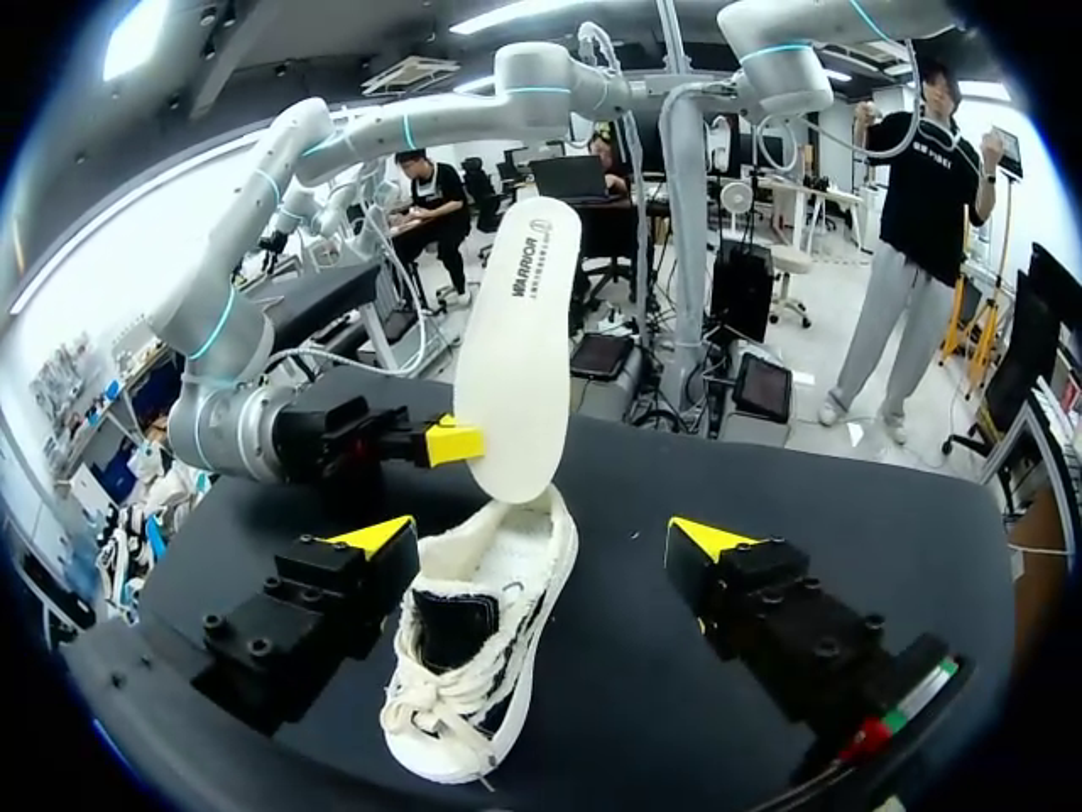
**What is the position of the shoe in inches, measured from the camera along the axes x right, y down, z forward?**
(-1.4, 5.6, 5.9)

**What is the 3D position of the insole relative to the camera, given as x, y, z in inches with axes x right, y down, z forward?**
(-0.7, -1.3, 9.5)

